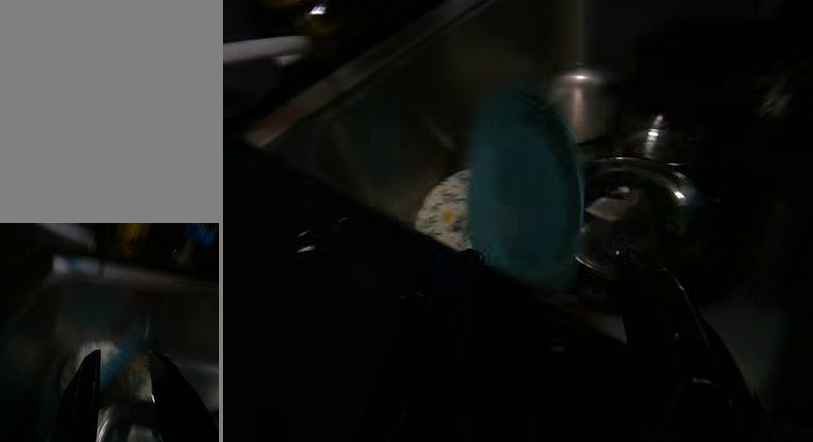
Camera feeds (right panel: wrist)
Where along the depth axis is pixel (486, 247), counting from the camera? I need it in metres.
0.311 m
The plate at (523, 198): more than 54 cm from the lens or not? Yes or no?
no
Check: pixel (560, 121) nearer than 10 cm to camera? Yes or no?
no
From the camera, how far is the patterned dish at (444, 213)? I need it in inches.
16.8 in
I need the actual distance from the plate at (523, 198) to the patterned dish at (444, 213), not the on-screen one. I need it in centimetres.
17.0 cm
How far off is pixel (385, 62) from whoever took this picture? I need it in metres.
0.376 m
